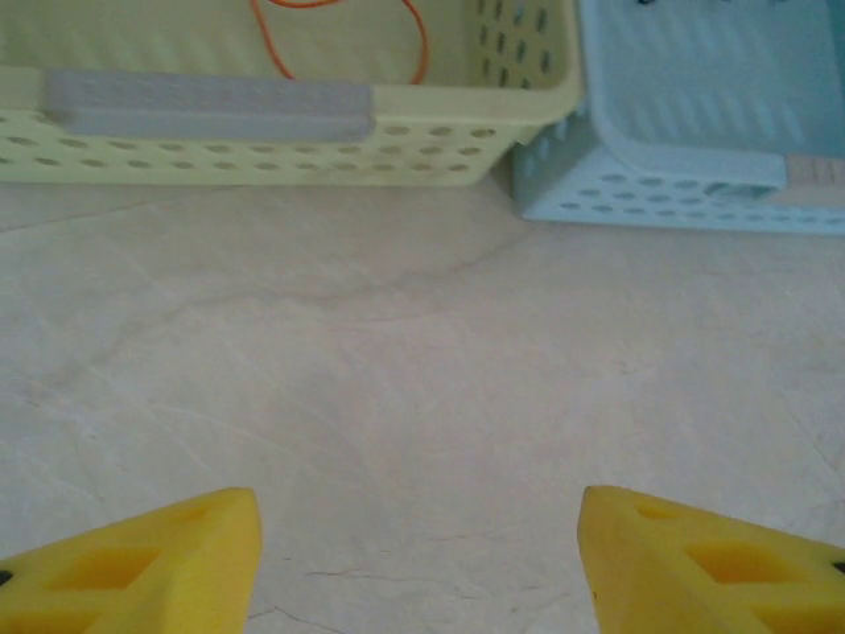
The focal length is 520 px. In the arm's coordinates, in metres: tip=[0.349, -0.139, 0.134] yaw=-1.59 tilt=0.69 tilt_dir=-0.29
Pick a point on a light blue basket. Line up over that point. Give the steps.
Light blue basket: at (710, 91)
Going straight down, the gripper lands at: (354, 469)
Error right in the image ≈ 0.175 m
Error up in the image ≈ 0.179 m
Image right, in the arm's axes = (cos(yaw), sin(yaw)) = (cos(-1.59), sin(-1.59)) = (-0.019, -1.000)
Image up, in the arm's axes = (-sin(yaw), cos(yaw)) = (1.000, -0.019)
Move = error right · image right + error up · image up = 0.175 · (-0.019, -1.000) + 0.179 · (1.000, -0.019) = (0.176, -0.178) m
Target = tip + move = (0.349, -0.139) + (0.176, -0.178) = (0.525, -0.317) m
Distance to move = √(0.176² + (-0.178)²) = 0.250 m
Lined up before the move (within 0.02 m)? 0.250 ≥ 0.02, so no
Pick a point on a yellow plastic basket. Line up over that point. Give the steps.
Yellow plastic basket: at (503, 78)
Going straight down, the gripper lands at: (354, 469)
Error right in the image ≈ 0.051 m
Error up in the image ≈ 0.148 m
Image right, in the arm's axes = (cos(yaw), sin(yaw)) = (cos(-1.59), sin(-1.59)) = (-0.019, -1.000)
Image up, in the arm's axes = (-sin(yaw), cos(yaw)) = (1.000, -0.019)
Move = error right · image right + error up · image up = 0.051 · (-0.019, -1.000) + 0.148 · (1.000, -0.019) = (0.147, -0.054) m
Target = tip + move = (0.349, -0.139) + (0.147, -0.054) = (0.496, -0.193) m
Distance to move = √(0.147² + (-0.054)²) = 0.157 m
Lined up before the move (within 0.02 m)? 0.157 ≥ 0.02, so no
